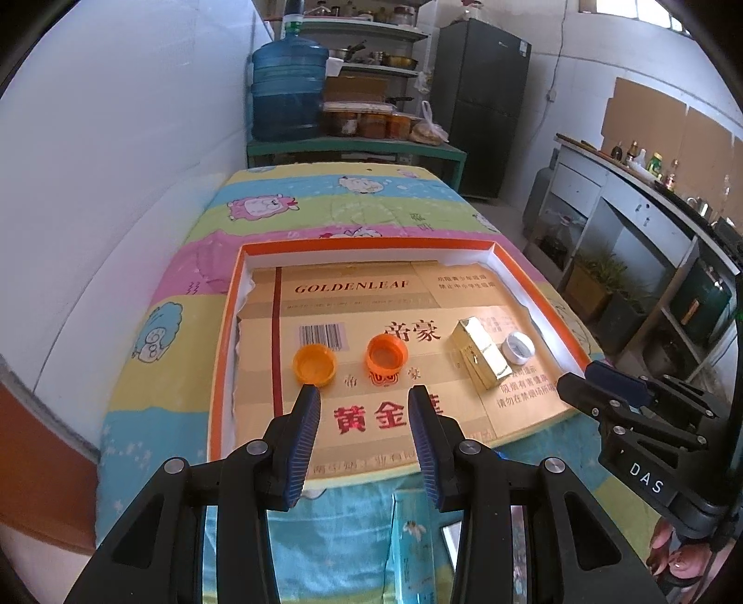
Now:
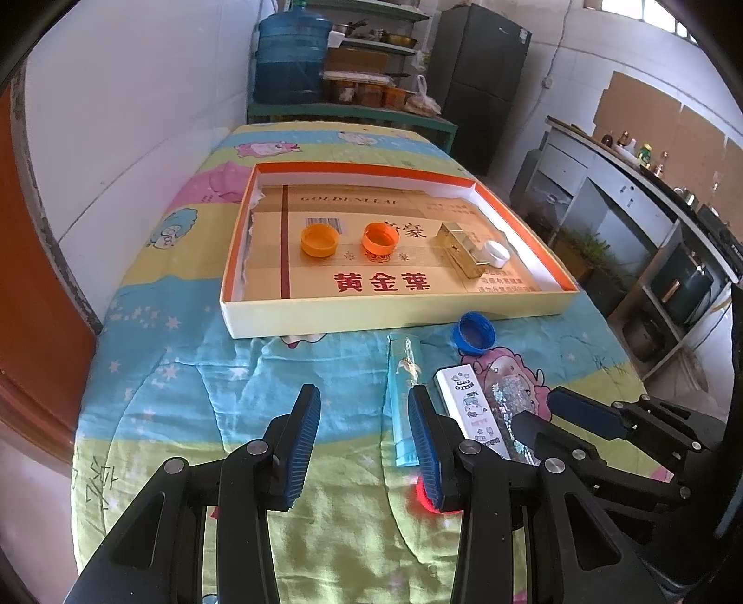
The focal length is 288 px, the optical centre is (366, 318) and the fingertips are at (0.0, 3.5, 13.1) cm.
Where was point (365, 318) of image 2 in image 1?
[369, 470]
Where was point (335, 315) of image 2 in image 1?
[335, 468]
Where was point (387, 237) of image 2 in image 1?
[395, 354]
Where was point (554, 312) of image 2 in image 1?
[578, 412]
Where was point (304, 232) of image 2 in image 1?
[298, 356]
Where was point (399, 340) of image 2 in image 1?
[405, 501]
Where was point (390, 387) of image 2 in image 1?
[394, 549]
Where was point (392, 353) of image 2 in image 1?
[397, 514]
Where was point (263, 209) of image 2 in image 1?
[251, 314]
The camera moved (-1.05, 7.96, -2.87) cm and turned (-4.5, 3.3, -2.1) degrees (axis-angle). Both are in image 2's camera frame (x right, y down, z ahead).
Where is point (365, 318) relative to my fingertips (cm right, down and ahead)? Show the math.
Match in image 1: (369, 470)
Lens distortion: too large to triangulate
Estimated depth ~ 18.0 cm
Right of the camera = (x - centre x) * depth / focal length = (365 - 366) * 18.0 / 288 = -0.1 cm
Down from the camera = (y - centre y) * depth / focal length = (318 - 318) * 18.0 / 288 = 0.0 cm
From the fingertips = (right, down, depth) - fingertips = (-0.1, 0.0, 18.0) - (0.0, 3.5, 13.1) = (-0.1, -3.5, 4.9) cm
Between the fingers? no
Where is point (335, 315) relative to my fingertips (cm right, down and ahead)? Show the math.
Match in image 1: (335, 468)
Lens distortion: too large to triangulate
Estimated depth ~ 17.0 cm
Right of the camera = (x - centre x) * depth / focal length = (335 - 366) * 17.0 / 288 = -1.8 cm
Down from the camera = (y - centre y) * depth / focal length = (315 - 318) * 17.0 / 288 = -0.2 cm
From the fingertips = (right, down, depth) - fingertips = (-1.8, -0.2, 17.0) - (0.0, 3.5, 13.1) = (-1.8, -3.7, 3.9) cm
Between the fingers? no
